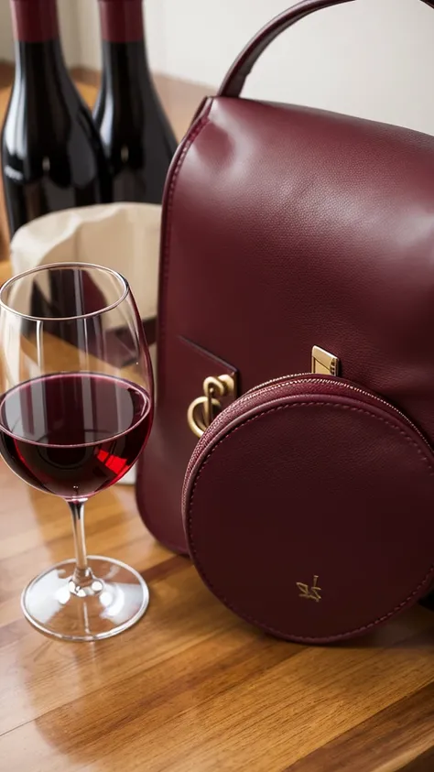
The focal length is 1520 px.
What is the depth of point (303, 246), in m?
0.789
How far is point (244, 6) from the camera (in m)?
1.107
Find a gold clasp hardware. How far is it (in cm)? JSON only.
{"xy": [209, 403], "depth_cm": 85.5}
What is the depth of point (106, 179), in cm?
110.7
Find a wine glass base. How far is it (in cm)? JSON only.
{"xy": [86, 602], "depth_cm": 85.0}
